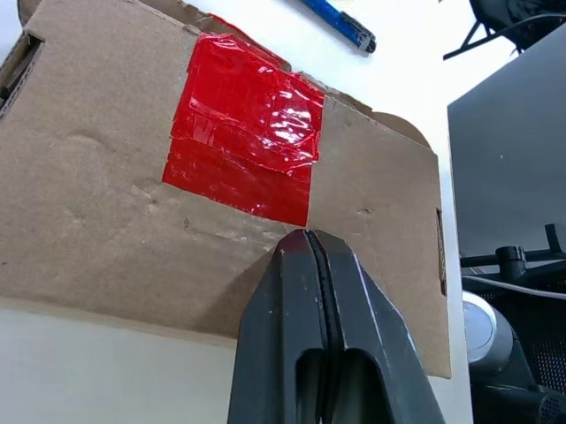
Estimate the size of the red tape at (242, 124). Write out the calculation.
True size ≈ 4.7 cm
Edge pixels: (178, 108), (318, 143)
Apparent size = √((318 - 178)² + (143 - 108)²) = 144 px
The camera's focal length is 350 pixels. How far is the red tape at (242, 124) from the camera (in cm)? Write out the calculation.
Depth = focal length · true size / apparent size = 350 · 4.7 / 144 = 11.4 cm
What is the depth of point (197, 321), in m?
0.088
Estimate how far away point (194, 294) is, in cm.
8.9
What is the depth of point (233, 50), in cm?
11.3
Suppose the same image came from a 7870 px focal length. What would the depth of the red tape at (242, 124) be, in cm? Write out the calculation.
Depth = focal length · true size / apparent size = 7870 · 4.7 / 144 = 256.9 cm
